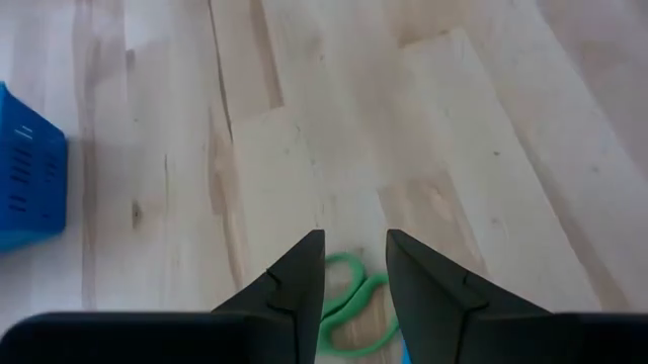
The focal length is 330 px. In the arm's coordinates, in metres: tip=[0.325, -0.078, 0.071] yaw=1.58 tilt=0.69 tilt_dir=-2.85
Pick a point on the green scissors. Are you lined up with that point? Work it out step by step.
Green scissors: pixel (340, 308)
Where the gripper would land if it went straight down: (379, 262)
Offset right in the picture ≈ -0.022 m
Offset up in the picture ≈ -0.025 m
Picture right, in the arm's axes = (cos(yaw), sin(yaw)) = (cos(1.58), sin(1.58)) = (-0.009, 1.000)
Picture up, in the arm's axes = (-sin(yaw), cos(yaw)) = (-1.000, -0.009)
Move = offset right × picture right + offset up × picture up = -0.022 × (-0.009, 1.000) + (-0.025) × (-1.000, -0.009) = (0.025, -0.022) m
Goal = tip + move = (0.325, -0.078) + (0.025, -0.022) = (0.350, -0.100) m
Distance to move = √(0.025² + (-0.022)²) = 0.033 m
Lined up (within 0.02 m)? 0.033 ≥ 0.02, so no
